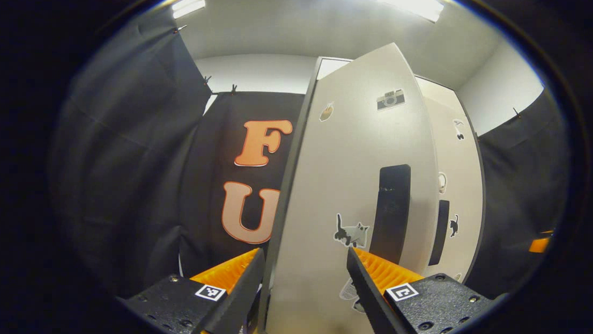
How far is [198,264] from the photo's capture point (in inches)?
26.68

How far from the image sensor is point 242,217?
782mm

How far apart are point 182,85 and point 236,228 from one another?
0.901 metres

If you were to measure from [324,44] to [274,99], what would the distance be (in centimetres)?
142.9

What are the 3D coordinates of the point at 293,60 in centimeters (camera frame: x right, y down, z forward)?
(-6.0, -146.3, 170.4)

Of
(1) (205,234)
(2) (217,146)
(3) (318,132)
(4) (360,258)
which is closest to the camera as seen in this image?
(4) (360,258)

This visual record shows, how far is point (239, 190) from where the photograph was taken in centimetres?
81.9

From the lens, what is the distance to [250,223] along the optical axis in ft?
2.533

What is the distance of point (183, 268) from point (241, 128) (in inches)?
38.09

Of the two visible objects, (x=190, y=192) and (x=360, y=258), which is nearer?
(x=360, y=258)

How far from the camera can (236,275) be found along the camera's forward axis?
9.1cm

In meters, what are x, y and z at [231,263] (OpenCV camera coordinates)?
(-0.052, 0.084, 0.108)

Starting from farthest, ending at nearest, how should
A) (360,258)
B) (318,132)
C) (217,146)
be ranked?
1. (217,146)
2. (318,132)
3. (360,258)

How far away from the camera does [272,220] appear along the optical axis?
0.771 metres

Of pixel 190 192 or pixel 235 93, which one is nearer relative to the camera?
pixel 190 192

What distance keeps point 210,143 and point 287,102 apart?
53.2 centimetres

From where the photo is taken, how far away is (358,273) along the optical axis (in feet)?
0.323

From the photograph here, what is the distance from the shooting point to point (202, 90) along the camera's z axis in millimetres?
880

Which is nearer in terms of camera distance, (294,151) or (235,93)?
(294,151)

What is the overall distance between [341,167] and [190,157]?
0.872 meters

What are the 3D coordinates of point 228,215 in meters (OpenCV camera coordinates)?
(-0.348, 0.274, 0.786)

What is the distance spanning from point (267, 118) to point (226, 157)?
338mm

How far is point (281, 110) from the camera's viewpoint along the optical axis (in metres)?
0.958
